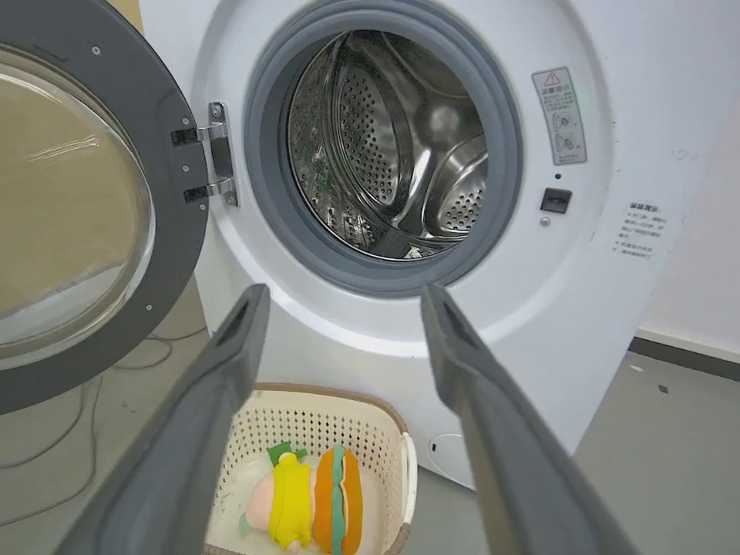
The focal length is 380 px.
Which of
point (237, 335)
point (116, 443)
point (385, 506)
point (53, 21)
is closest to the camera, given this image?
point (237, 335)

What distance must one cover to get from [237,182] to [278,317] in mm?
215

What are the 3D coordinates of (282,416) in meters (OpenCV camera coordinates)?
(-0.142, 0.225, 0.599)

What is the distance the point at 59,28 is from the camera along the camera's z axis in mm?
312

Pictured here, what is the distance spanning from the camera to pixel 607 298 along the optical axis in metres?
0.369

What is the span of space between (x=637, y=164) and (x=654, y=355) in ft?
2.479

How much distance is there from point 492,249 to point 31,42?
19.15 inches

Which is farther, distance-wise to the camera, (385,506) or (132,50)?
(385,506)

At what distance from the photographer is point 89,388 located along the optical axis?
74.6 centimetres

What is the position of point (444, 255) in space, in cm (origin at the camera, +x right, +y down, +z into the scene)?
(8.6, -2.6, 45.4)

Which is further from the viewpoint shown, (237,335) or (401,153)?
(401,153)

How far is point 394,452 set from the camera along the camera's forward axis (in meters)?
0.546

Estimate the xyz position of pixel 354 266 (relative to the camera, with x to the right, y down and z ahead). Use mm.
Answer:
(-24, -16, 537)

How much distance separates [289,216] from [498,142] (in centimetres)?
29.8

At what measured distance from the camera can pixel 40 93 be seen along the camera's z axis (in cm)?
29.1

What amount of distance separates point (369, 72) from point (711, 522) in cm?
95.8

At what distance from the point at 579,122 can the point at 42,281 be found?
1.725ft

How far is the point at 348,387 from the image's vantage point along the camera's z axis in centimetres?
59.3

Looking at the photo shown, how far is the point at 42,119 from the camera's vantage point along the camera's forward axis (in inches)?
11.83

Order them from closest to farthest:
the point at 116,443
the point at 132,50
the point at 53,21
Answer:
the point at 53,21 < the point at 132,50 < the point at 116,443

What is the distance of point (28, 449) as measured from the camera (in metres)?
0.619

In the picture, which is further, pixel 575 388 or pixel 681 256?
pixel 681 256

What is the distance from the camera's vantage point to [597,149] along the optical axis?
0.330m
